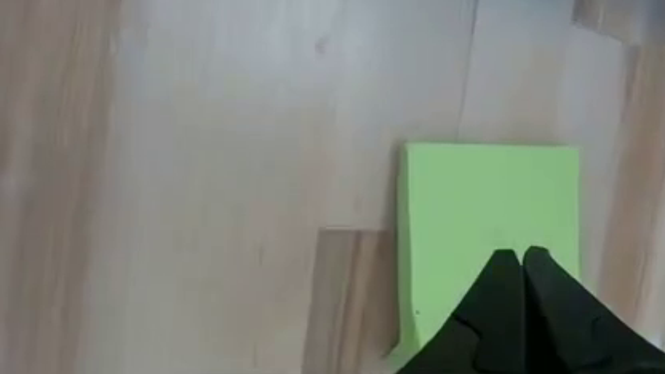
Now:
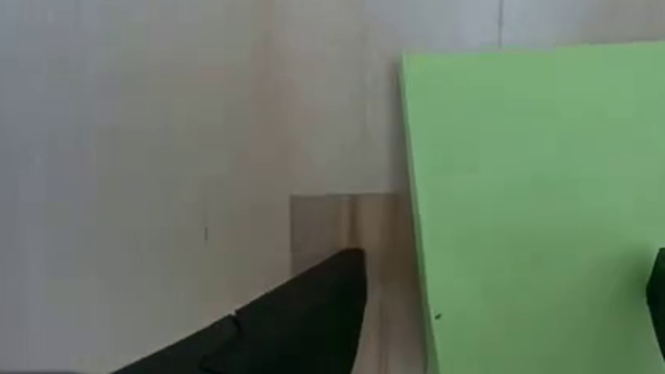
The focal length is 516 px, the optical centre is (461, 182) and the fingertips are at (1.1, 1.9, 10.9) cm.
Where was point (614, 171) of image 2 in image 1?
[512, 220]
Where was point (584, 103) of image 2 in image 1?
[501, 179]
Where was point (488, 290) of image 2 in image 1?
[436, 294]
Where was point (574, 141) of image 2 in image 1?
[493, 202]
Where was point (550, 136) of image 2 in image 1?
[481, 199]
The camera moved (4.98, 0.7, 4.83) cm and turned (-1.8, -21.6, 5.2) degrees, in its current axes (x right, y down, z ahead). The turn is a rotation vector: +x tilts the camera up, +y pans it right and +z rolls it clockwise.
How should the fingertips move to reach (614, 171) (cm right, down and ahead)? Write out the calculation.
Same point in image 1: (512, 220)
Lens distortion: small
Corrected for the turn = (512, 220) rotated by (1.8, 21.6, -5.2) degrees = (729, 192)
Parallax in x = 729 − 614 = 115 px
Pixels from centre = 729 − 461 = 268 px
Depth = (focal length × move right − pixels from centre × move ahead) / parallax = (516 × 4.98 − 268 × 4.83) / 115 = (2569.68 − 1294.44) / 115 = 1275.24 / 115 = 11.1 cm
Right of the camera = (x − centre x) × depth / focal length = (614 − 461) × 11.1 / 516 = 3.3 cm
Down from the camera = (y − centre y) × depth / focal length = (171 − 182) × 11.1 / 516 = -0.2 cm
From the fingertips = (right, down, depth) − fingertips = (3.3, -0.2, 11.1) − (1.1, 1.9, 10.9) = (2.2, -2.1, 0.2) cm
Between the fingers? no
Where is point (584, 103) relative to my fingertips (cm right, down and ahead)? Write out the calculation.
Same point in image 1: (501, 179)
Lens distortion: small
Corrected for the turn = (501, 179) rotated by (1.8, 21.6, -5.2) degrees = (712, 148)
Parallax in x = 712 − 584 = 128 px
Pixels from centre = 712 − 461 = 251 px
Depth = (focal length × move right − pixels from centre × move ahead) / parallax = (516 × 4.98 − 251 × 4.83) / 128 = (2569.68 − 1212.33) / 128 = 1357.35 / 128 = 10.6 cm
Right of the camera = (x − centre x) × depth / focal length = (584 − 461) × 10.6 / 516 = 2.5 cm
Down from the camera = (y − centre y) × depth / focal length = (103 − 182) × 10.6 / 516 = -1.6 cm
From the fingertips = (right, down, depth) − fingertips = (2.5, -1.6, 10.6) − (1.1, 1.9, 10.9) = (1.4, -3.5, -0.3) cm
Between the fingers? no
